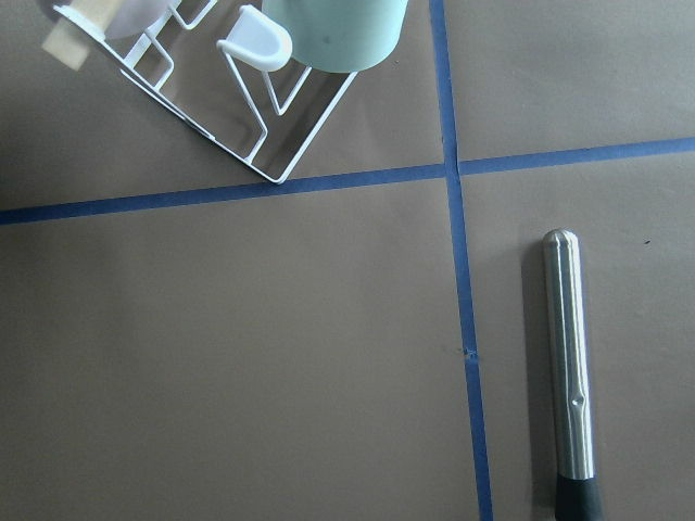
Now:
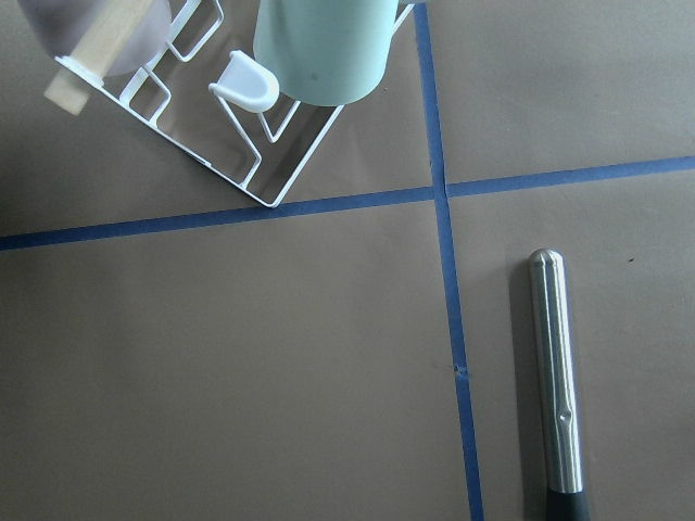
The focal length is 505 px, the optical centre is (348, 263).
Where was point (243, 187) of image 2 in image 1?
[249, 161]
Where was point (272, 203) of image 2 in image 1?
[278, 179]
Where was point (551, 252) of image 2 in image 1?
[565, 232]
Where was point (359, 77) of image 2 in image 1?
[374, 41]
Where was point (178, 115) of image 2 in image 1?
[181, 86]
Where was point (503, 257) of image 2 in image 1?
[516, 238]
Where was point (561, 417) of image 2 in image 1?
[574, 402]
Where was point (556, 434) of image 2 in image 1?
[568, 419]
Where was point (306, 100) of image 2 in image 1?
[318, 66]
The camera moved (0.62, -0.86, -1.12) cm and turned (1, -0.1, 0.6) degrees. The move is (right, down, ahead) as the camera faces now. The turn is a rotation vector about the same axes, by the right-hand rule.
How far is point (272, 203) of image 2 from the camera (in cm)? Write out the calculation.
In image 1: (278, 179)
Lens distortion: small
With the camera's turn undone = (278, 179) rotated by (-1, 0.1, -0.6) degrees = (278, 189)
Disparity in y = 189 - 203 = -14 px
Pixels from centre = 189 - 263 = -74 px
Depth = (focal length * move down - pixels from centre * move ahead) / disparity = (505 * (-0.86) - (-74) * (-1.12)) / (-14) = (-434.3 - 82.88) / (-14) = -517.18 / (-14) = 36.9 cm
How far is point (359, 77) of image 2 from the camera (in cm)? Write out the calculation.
In image 1: (374, 41)
Lens distortion: small
With the camera's turn undone = (374, 41) rotated by (-1, 0.1, -0.6) degrees = (372, 51)
Disparity in y = 51 - 77 = -26 px
Pixels from centre = 51 - 263 = -212 px
Depth = (focal length * move down - pixels from centre * move ahead) / disparity = (505 * (-0.86) - (-212) * (-1.12)) / (-26) = (-434.3 - 237.44) / (-26) = -671.74 / (-26) = 25.8 cm
